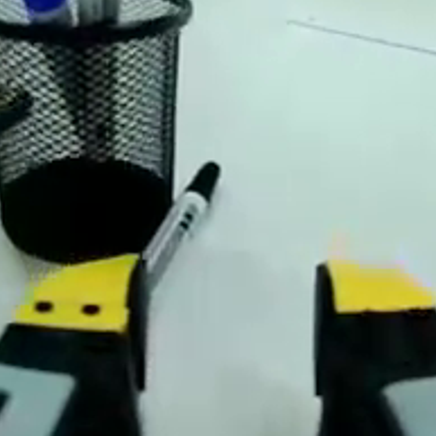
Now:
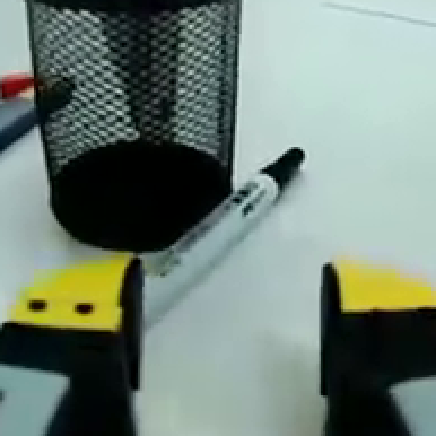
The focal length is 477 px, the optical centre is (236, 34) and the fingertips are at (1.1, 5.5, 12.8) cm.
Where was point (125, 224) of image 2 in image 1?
[69, 237]
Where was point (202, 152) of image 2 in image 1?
[144, 168]
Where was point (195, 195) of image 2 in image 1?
[138, 209]
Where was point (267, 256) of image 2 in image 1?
[206, 271]
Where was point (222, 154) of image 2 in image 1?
[163, 171]
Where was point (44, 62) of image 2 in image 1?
out of view
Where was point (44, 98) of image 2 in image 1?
out of view
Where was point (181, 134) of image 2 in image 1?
[124, 151]
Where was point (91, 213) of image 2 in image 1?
[37, 227]
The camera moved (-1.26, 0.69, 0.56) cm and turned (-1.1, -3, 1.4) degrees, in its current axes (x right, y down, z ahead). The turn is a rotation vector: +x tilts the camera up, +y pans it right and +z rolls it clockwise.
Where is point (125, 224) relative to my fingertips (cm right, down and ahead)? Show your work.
Same point in image 1: (69, 237)
Lens distortion: too large to triangulate
Depth ≈ 15.9 cm
Right of the camera ≈ -4.0 cm
Down from the camera ≈ 6.9 cm
Offset = (right, down, depth) - fingertips = (-4.0, 6.9, 15.9) - (1.1, 5.5, 12.8) = (-5.1, 1.4, 3.1) cm
Would closing now pinch that exact spot? no
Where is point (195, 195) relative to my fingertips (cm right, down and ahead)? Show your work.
Same point in image 1: (138, 209)
Lens distortion: too large to triangulate
Depth ≈ 16.7 cm
Right of the camera ≈ -1.5 cm
Down from the camera ≈ 5.9 cm
Offset = (right, down, depth) - fingertips = (-1.5, 5.9, 16.7) - (1.1, 5.5, 12.8) = (-2.6, 0.4, 3.9) cm
Would closing now pinch that exact spot? no
